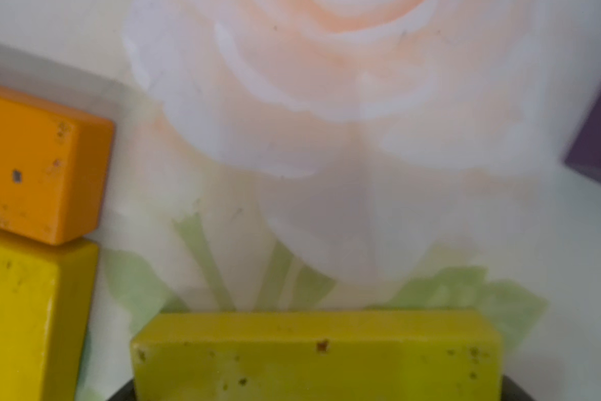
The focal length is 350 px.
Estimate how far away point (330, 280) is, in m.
0.10
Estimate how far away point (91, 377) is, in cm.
10.5
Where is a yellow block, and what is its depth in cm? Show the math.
Pixel: (379, 379)
Edge pixels: (135, 380), (500, 380)
Size in pixels = 500 - 135 = 365 px
Actual size ≈ 8.9 cm
Distance from the camera = focal length · actual size / size in pixels = 350 · 8.9 / 365 = 8.5 cm
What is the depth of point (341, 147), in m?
0.09
